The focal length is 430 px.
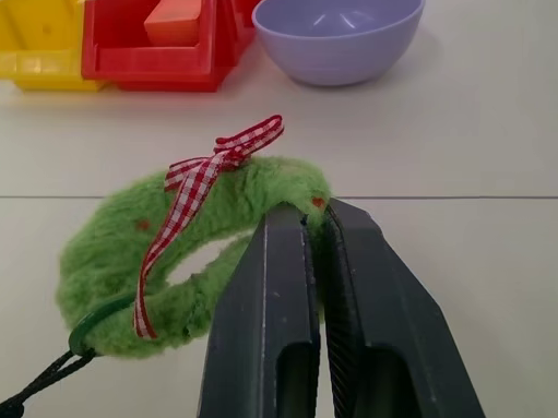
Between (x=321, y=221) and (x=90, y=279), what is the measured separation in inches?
2.23

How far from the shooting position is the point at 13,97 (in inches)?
16.52

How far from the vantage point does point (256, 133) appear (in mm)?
108

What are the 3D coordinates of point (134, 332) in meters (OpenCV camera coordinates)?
(-0.033, 0.028, 0.099)

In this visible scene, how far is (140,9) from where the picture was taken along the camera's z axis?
42.6cm

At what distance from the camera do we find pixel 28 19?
0.45m

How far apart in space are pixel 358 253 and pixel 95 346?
67 millimetres

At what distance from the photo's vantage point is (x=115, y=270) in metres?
0.10

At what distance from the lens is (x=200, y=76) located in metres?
0.36

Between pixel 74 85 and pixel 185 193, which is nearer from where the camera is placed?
pixel 185 193

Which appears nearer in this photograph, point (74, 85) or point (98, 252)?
point (98, 252)

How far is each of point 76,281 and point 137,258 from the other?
0.58 inches

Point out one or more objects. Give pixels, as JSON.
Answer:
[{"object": "fluffy green ring", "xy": [183, 255]}]

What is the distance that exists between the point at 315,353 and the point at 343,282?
13mm

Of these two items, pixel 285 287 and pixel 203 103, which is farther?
pixel 203 103

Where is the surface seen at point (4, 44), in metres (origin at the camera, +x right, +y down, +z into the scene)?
(-0.279, -0.168, 0.420)

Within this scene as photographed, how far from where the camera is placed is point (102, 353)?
10.1 centimetres

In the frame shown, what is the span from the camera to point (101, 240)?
0.344ft
